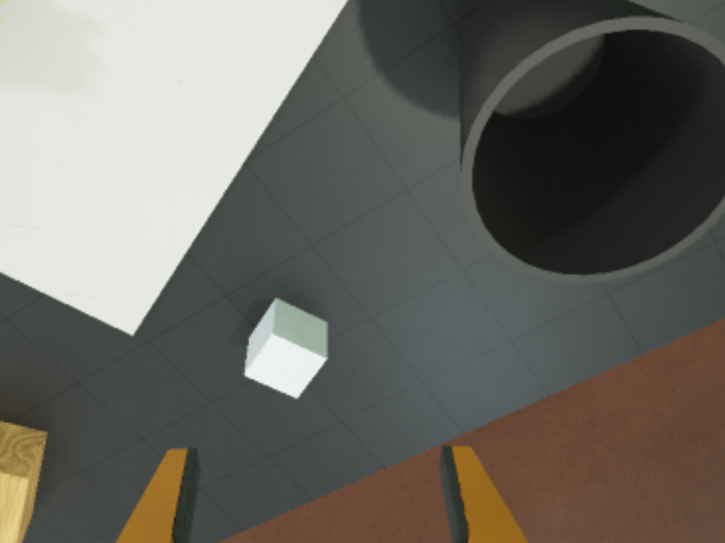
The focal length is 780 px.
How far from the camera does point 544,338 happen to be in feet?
1.204

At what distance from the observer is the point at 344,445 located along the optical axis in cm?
40.2

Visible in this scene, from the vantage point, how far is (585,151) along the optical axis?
0.279 metres

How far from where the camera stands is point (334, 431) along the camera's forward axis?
0.396 meters

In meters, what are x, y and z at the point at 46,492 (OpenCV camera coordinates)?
(-0.176, 0.123, 0.416)

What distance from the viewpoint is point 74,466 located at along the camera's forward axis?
0.406 metres

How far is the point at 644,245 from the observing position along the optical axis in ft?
0.779

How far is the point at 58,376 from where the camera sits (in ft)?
1.215

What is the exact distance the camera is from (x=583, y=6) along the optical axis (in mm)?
214

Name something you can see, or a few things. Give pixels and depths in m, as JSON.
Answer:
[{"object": "cube", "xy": [287, 348], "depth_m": 0.332}]

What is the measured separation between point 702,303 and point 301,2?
0.716ft

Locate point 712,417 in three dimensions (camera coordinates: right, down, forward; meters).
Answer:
(0.251, 0.106, 0.580)
